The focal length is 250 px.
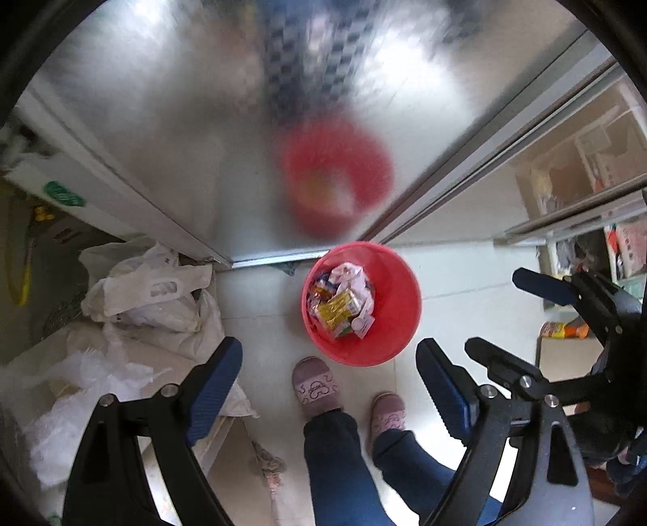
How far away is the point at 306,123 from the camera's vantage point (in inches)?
5.44

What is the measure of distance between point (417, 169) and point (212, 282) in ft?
1.558

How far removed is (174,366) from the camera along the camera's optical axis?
351mm

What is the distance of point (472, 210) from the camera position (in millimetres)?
378

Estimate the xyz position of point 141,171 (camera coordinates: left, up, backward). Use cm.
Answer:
(13.6, 7.3, -13.4)

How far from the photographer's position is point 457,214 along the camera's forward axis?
39.4 centimetres

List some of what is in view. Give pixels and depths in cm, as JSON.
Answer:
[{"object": "metal door", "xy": [202, 121], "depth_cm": 11.2}, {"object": "yellow packet", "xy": [338, 308], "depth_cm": 50.3}, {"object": "red bin", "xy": [398, 320], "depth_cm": 44.9}]

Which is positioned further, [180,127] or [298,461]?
[298,461]

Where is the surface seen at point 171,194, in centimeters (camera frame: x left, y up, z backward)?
(14.0, 6.9, -18.6)

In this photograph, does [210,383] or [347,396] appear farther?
[347,396]

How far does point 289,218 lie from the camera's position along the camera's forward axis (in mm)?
326

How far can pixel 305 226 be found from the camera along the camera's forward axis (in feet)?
1.223

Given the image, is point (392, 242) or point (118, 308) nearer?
point (118, 308)

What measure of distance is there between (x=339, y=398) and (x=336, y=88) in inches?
23.57

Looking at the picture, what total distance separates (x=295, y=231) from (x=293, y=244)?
7.5cm

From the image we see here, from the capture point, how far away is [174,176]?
158 mm

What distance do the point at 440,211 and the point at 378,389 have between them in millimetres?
446

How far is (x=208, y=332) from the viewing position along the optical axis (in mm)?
447
